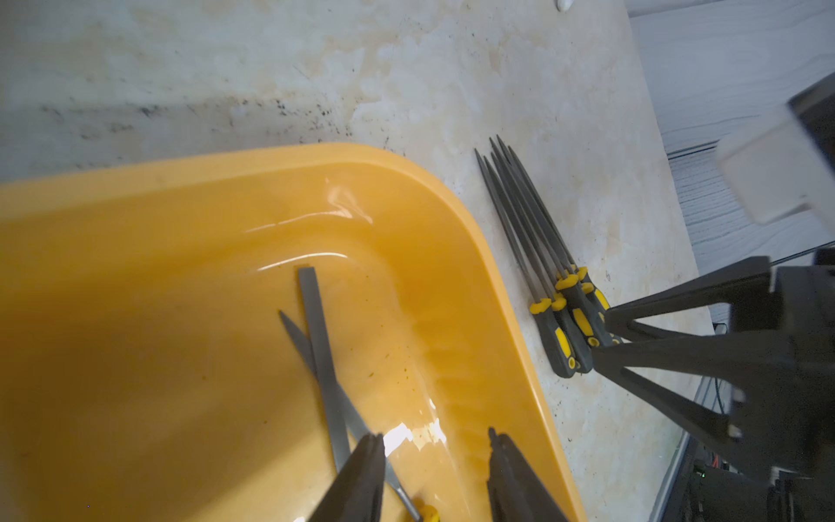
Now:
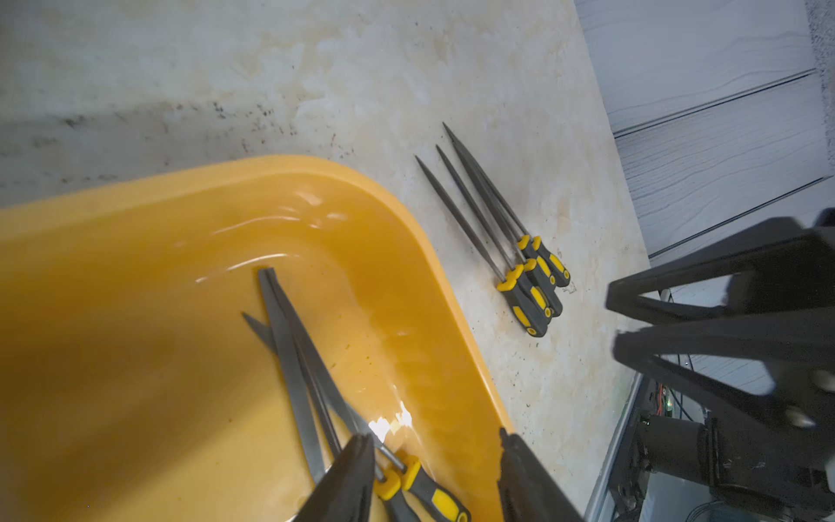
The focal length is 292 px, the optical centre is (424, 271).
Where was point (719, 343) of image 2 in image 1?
moved
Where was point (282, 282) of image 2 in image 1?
[323, 282]
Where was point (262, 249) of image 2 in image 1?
[311, 246]
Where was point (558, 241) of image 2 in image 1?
[607, 263]
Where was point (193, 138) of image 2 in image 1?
[255, 132]
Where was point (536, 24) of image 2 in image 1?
[590, 39]
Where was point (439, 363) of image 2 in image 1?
[487, 384]
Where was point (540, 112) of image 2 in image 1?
[592, 127]
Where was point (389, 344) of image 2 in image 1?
[430, 357]
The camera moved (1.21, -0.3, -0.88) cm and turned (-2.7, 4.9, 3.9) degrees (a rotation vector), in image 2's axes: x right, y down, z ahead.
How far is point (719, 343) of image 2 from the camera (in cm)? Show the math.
Same point in image 1: it moved, so can't triangulate
Estimated depth ~ 11.0 cm
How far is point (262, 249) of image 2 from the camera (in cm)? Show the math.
Same point in image 1: (311, 246)
Lens distortion: small
Without the rotation = (311, 246) rotated by (2.7, -4.9, -3.9) degrees = (279, 240)
Disparity in x = 279 - 262 = 17 px
Pixels from centre = 279 - 424 = -145 px
Depth = (focal length * move right - pixels from centre * move ahead) / disparity = (292 * 1.21 - (-145) * (-0.88)) / 17 = (353.32 - 127.6) / 17 = 225.72 / 17 = 13.3 cm
